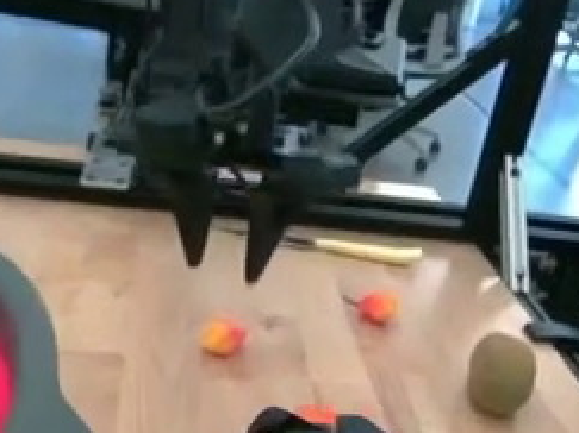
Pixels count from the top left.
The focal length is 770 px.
Find which of the point at (518, 129) and the point at (327, 105) lies farther from the camera.
Answer: Comparing how far the point at (518, 129) and the point at (327, 105) are from the camera, the farther is the point at (327, 105).
The point at (129, 289): more than 1 m from the lens or not? Return a boolean.
Answer: false
Measure the point at (129, 289) to the point at (327, 105), straight line.
Answer: Measured in 3D, the distance from the point at (129, 289) to the point at (327, 105) is 0.630 m.
Depth estimate for the point at (332, 110), please.
Answer: The camera sees the point at (332, 110) at a depth of 1.218 m.
